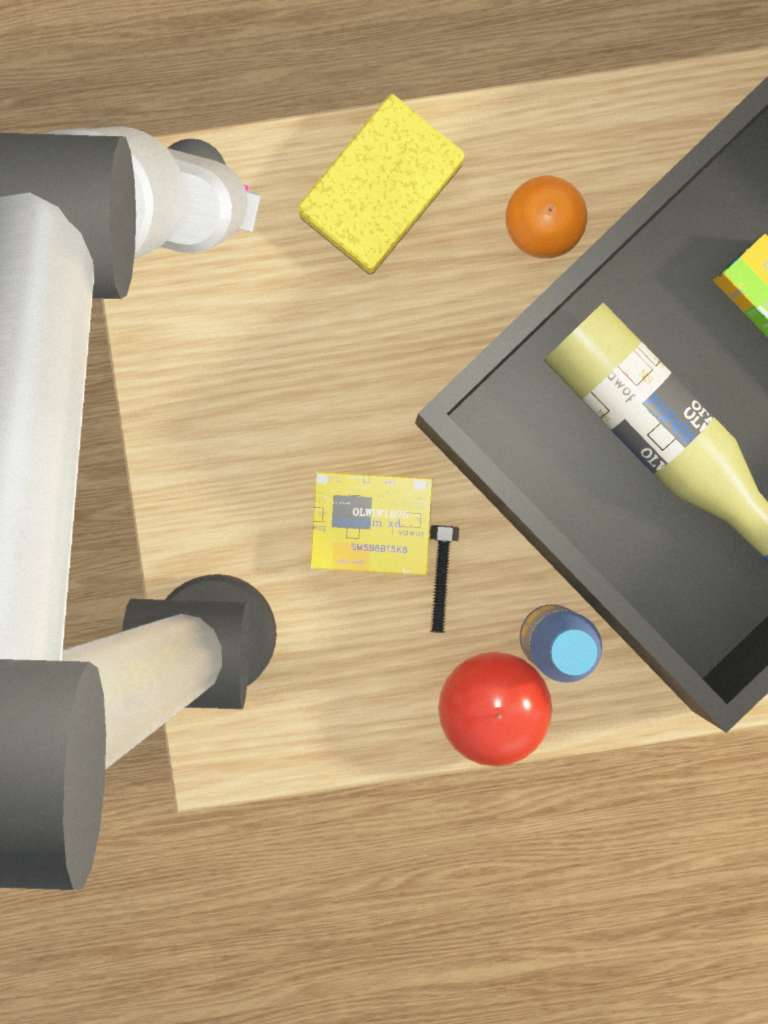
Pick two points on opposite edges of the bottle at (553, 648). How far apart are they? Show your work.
Real span ≈ 4.7 cm
Opposite edges: (536, 666), (585, 617)
Span in the image = sqrt((585 - 536)^2 + (666 - 617)^2) = 69 px
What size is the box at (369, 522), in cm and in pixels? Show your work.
Real span ≈ 8.6 cm
Opposite edges: (313, 519), (429, 526)
Span in the image = sqrt((429 - 313)^2 + (526 - 519)^2) = 116 px
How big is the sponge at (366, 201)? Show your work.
Real span ≈ 11.1 cm
Opposite edges: (332, 243), (429, 125)
Span in the image = sqrt((429 - 332)^2 + (243 - 125)^2) = 153 px
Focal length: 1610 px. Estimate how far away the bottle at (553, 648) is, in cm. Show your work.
Depth = focal length * real span / span in the image = 1610 * 4.7 / 69 = 109.7 cm
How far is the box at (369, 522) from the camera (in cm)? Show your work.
Depth = focal length * real span / span in the image = 1610 * 8.6 / 116 = 119.4 cm
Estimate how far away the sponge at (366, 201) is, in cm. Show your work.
Depth = focal length * real span / span in the image = 1610 * 11.1 / 153 = 116.8 cm
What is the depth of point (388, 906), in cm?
189.1
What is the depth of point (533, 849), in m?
1.891
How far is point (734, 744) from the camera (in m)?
1.891
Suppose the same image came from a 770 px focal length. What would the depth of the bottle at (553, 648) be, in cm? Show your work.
Depth = focal length * real span / span in the image = 770 * 4.7 / 69 = 52.4 cm
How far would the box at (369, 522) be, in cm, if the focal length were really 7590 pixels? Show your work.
Depth = focal length * real span / span in the image = 7590 * 8.6 / 116 = 562.7 cm
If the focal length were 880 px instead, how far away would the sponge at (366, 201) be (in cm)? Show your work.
Depth = focal length * real span / span in the image = 880 * 11.1 / 153 = 63.8 cm
